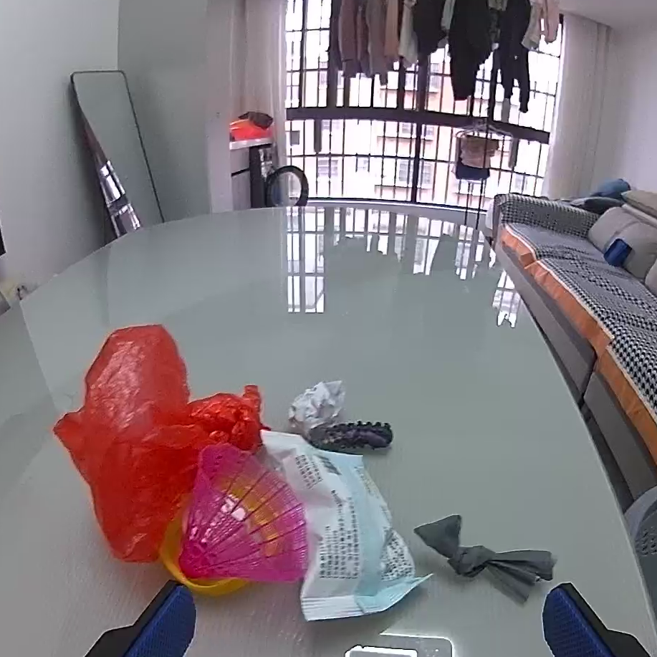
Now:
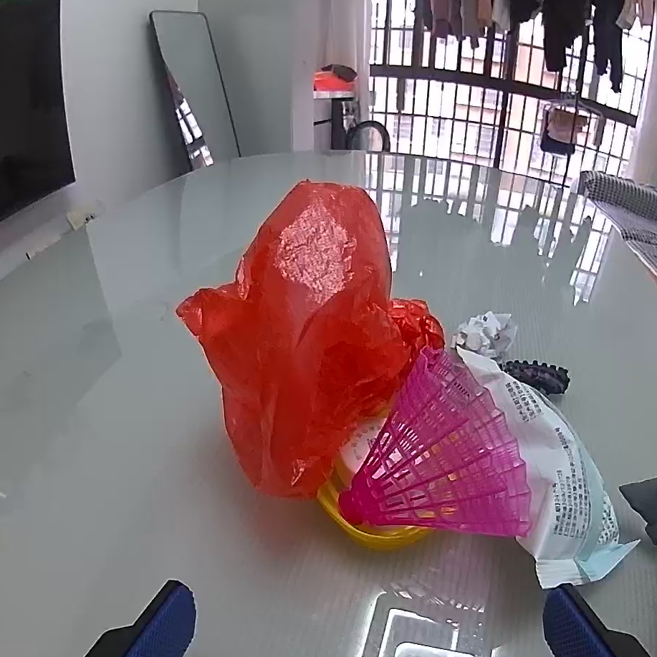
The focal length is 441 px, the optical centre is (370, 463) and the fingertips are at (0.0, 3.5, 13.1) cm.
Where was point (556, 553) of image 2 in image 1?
[327, 592]
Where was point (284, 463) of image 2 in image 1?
[120, 540]
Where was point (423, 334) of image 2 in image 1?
[238, 423]
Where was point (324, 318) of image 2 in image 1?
[128, 438]
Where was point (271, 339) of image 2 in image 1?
[101, 453]
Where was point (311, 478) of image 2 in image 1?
[144, 548]
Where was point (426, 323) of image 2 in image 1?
[241, 412]
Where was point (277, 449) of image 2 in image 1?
[112, 531]
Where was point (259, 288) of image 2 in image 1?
[94, 416]
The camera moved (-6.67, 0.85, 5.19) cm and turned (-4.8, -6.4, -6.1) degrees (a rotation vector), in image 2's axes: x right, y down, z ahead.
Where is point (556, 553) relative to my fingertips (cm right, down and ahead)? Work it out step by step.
Same point in image 1: (327, 592)
Lens distortion: too large to triangulate
Depth by eye: about 13.9 cm
Right of the camera: about 6.3 cm
Down from the camera: about 3.1 cm
From the fingertips = (right, down, depth) - fingertips = (6.3, 3.1, 13.9) - (0.0, 3.5, 13.1) = (6.3, -0.4, 0.8) cm
Would closing now pinch that exact spot? no
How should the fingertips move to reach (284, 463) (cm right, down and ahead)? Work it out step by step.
Same point in image 1: (120, 540)
Lens distortion: too large to triangulate
Depth by eye: about 13.5 cm
Right of the camera = (x - centre x) * depth / focal length = (284 - 370) * 13.5 / 441 = -2.6 cm
Down from the camera = (y - centre y) * depth / focal length = (463 - 463) * 13.5 / 441 = 0.0 cm
From the fingertips = (right, down, depth) - fingertips = (-2.6, 0.0, 13.5) - (0.0, 3.5, 13.1) = (-2.6, -3.5, 0.4) cm
Would closing now pinch that exact spot? no
